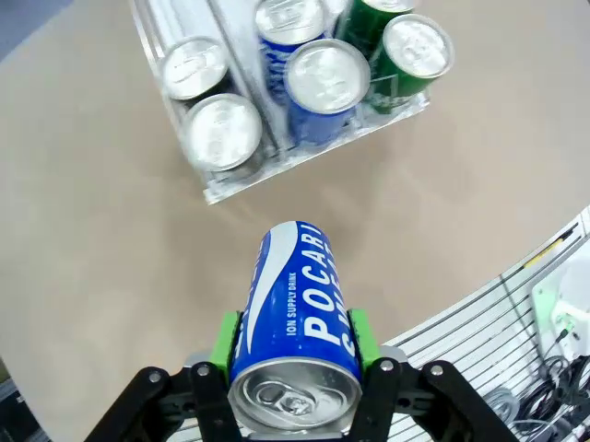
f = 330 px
Operator: Which has the lower depth value, the tilted blue can @ (295, 304) or the spot at pixel (381, 379)? Don't guess: give null if it isn't shown.
Robot: spot at pixel (381, 379)
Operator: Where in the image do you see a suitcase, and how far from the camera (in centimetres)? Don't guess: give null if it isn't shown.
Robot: null
Operator: i need the depth for the spot at pixel (434, 141)
Answer in centimetres. Leave out the unit.
Robot: 34.4
